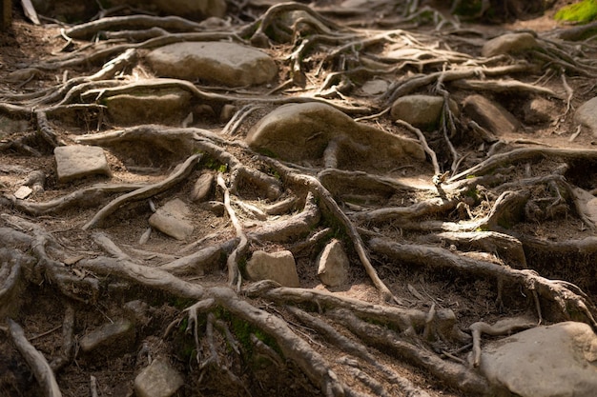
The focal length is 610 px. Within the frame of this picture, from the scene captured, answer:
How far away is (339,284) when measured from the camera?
4320mm

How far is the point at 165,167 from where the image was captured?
532 cm

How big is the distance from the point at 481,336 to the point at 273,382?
141cm

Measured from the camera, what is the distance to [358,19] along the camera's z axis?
9.91m

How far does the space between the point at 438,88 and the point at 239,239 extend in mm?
3268

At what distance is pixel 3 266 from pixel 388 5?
824 cm

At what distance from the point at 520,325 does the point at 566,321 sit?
0.30m

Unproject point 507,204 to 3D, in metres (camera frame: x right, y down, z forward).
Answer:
(1.73, 0.05, 5.04)

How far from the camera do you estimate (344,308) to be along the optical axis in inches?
155

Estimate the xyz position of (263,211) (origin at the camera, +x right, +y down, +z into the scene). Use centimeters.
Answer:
(-27, 10, 467)

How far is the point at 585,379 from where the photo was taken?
3549 millimetres

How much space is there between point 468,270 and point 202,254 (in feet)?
6.31

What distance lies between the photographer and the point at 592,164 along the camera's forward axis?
570cm

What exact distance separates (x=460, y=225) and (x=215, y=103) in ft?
8.93

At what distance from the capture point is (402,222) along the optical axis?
15.9ft

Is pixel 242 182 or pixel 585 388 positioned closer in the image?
pixel 585 388

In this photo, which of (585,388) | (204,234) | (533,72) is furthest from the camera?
(533,72)

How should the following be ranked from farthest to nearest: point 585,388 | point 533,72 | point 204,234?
point 533,72
point 204,234
point 585,388

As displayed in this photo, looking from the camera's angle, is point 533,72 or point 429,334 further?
point 533,72

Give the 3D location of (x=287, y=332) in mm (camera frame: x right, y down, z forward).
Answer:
(-65, 796, 3611)

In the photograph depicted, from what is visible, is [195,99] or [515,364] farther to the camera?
[195,99]

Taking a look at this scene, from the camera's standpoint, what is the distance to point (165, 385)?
3.51 metres

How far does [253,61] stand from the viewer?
257 inches
